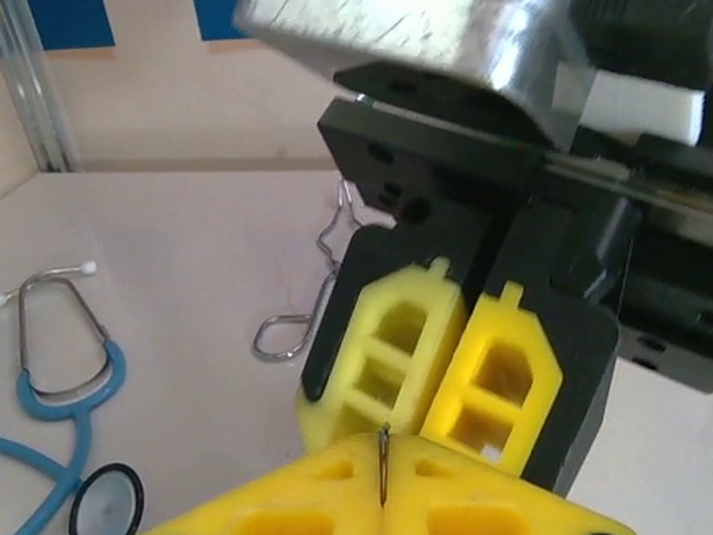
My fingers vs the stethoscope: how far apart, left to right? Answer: 13.9 centimetres left.
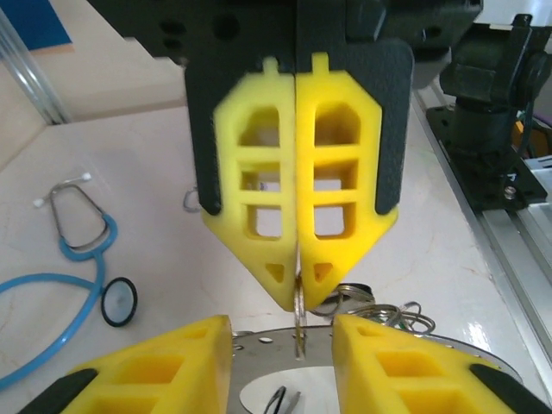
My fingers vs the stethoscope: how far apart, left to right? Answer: 15.7 centimetres left.
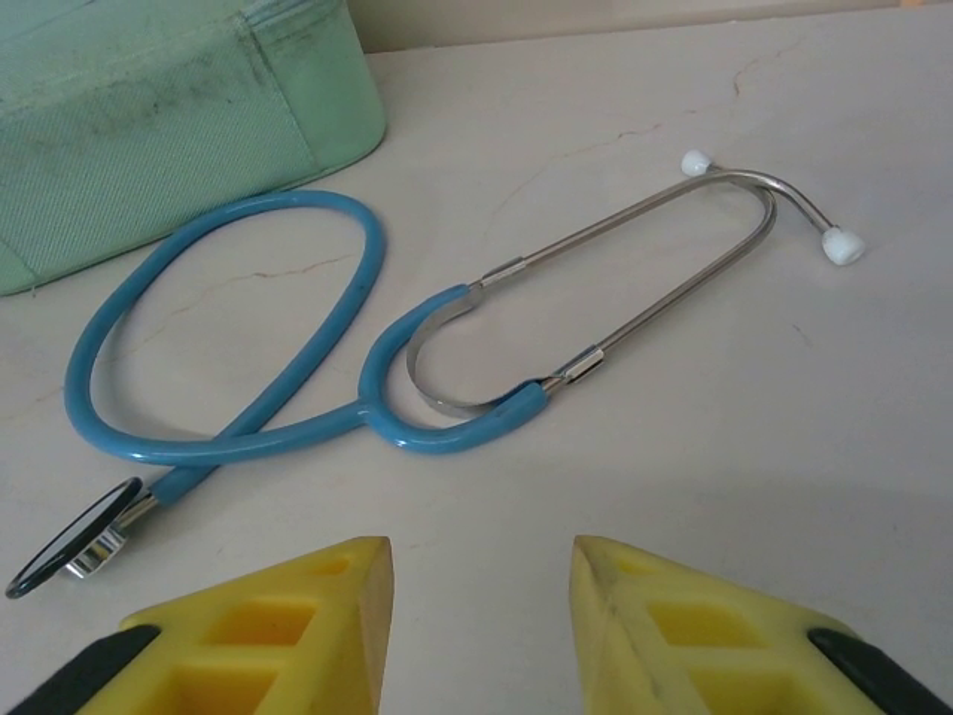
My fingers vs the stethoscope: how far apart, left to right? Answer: 11.2 centimetres left.
